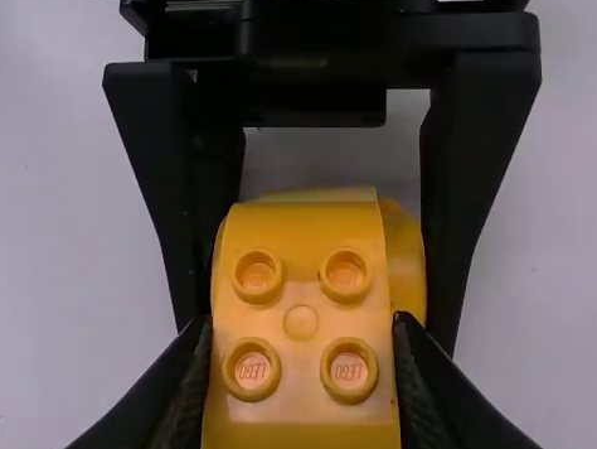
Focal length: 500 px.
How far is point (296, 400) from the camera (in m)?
0.084
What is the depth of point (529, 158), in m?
0.181
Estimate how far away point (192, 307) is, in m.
0.124
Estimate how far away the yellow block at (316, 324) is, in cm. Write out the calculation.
Physical size ≈ 3.3 cm
Edges: (212, 318), (392, 329)
Size in pixels = √((392 − 212)² + (329 − 318)²) = 180 px
Distance = focal length × physical size ÷ size in pixels = 500 × 3.3 ÷ 180 = 9.2 cm
